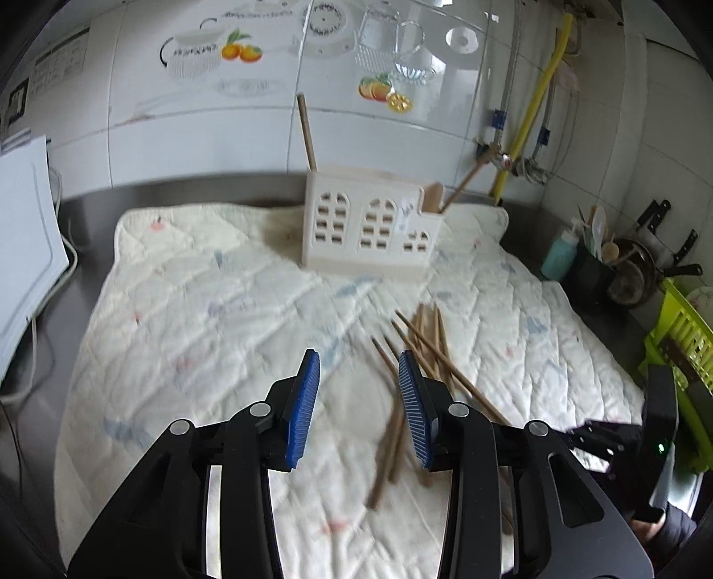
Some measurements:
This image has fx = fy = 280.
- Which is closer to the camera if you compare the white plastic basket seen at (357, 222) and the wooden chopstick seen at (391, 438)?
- the wooden chopstick
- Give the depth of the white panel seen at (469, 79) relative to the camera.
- 37.8 cm
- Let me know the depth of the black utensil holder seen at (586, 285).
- 44.6 cm
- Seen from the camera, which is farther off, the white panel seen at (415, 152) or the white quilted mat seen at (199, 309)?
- the white panel
